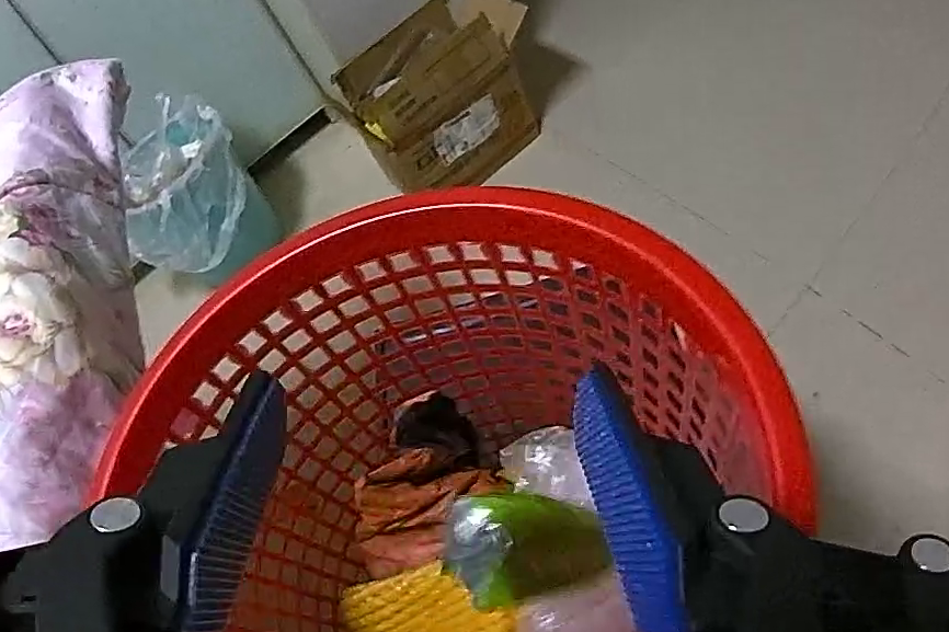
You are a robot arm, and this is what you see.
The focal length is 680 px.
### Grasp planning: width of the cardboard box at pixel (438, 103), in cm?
28.4 cm.

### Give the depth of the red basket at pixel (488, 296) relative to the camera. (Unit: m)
0.228 m.

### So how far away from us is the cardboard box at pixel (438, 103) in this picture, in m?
1.062 m.

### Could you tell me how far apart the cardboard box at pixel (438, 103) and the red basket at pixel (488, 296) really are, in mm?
861 mm.

